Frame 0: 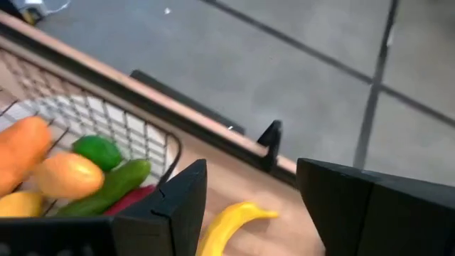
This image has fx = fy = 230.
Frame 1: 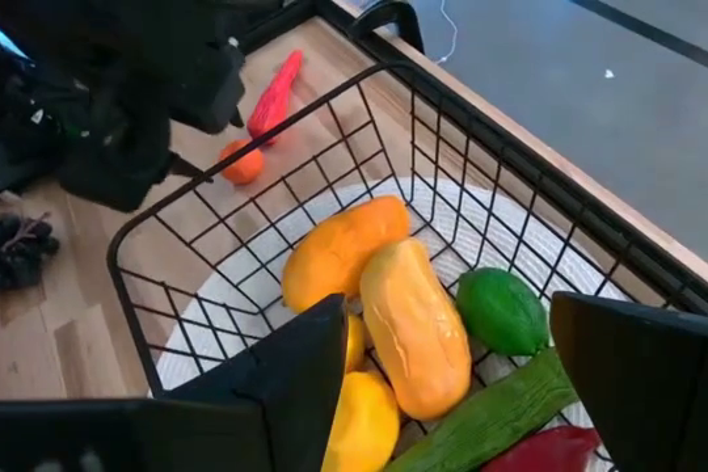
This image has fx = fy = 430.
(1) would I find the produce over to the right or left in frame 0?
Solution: left
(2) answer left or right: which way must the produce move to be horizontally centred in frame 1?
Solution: left
